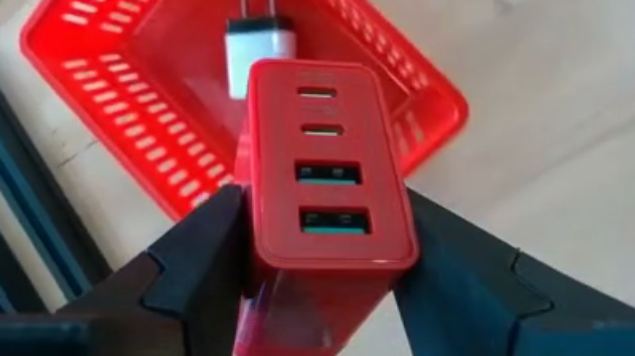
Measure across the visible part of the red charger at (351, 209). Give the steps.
Real size ~ 2.7 cm
Edge pixels: (251, 209), (409, 209)
Size in pixels = 409 - 251 = 158 px
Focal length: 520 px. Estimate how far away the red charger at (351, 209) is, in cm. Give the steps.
Depth = focal length * real size / size in pixels = 520 * 2.7 / 158 = 8.9 cm
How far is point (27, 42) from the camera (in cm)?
21.9
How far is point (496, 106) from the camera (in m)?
0.222
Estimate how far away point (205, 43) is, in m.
0.257
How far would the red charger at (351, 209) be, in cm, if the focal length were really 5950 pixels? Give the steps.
Depth = focal length * real size / size in pixels = 5950 * 2.7 / 158 = 101.7 cm
